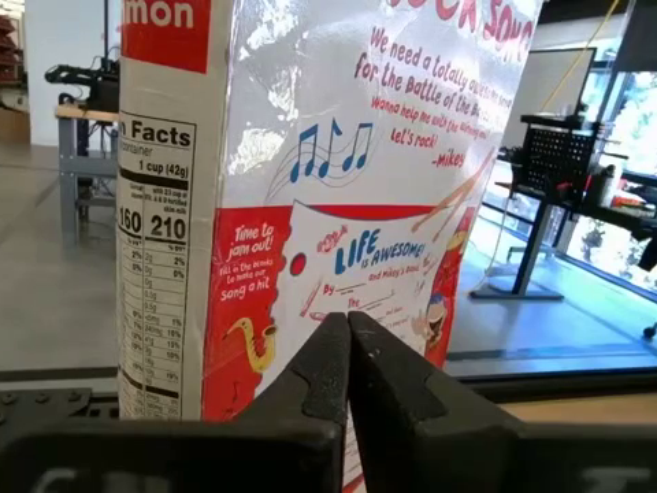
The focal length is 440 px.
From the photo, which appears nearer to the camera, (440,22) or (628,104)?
(440,22)

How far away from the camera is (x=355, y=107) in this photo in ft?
0.472

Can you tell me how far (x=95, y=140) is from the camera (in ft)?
9.870

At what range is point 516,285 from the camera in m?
3.053

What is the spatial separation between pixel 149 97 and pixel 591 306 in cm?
356.3

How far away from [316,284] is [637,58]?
421.8 centimetres

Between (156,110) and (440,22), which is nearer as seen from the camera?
(156,110)

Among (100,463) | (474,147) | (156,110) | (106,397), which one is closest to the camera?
(100,463)

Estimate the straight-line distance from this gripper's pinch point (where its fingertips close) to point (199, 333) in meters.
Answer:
0.045

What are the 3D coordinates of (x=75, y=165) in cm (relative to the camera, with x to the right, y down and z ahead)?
(-151.6, -48.9, 256.3)

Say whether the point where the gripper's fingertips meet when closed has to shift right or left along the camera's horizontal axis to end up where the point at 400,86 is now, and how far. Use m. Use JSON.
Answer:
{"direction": "right", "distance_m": 0.021}

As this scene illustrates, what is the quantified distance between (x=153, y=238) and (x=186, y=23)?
5.4 centimetres

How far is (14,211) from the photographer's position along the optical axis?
3.122 metres

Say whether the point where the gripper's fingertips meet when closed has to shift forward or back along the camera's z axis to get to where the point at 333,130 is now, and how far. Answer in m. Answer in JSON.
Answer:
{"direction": "forward", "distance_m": 0.031}

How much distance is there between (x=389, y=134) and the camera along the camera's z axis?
6.26 inches

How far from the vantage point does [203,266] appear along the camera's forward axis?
120mm

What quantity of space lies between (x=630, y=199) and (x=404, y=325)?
101.21 inches

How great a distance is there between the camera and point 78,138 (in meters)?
2.743

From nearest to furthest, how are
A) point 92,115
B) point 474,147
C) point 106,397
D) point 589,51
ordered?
point 474,147
point 106,397
point 92,115
point 589,51

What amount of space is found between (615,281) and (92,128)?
4.077 meters

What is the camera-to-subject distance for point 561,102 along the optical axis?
3671 millimetres

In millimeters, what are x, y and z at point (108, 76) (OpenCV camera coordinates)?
(-1334, -1035, 2607)

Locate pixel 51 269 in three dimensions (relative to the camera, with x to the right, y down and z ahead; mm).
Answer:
(-1540, 125, 2358)

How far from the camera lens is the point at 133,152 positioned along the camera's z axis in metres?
0.108

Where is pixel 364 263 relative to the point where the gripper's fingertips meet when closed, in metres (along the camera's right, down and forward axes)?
(0.010, -0.014, 0.065)

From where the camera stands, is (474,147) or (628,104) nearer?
(474,147)

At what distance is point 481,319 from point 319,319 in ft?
8.678
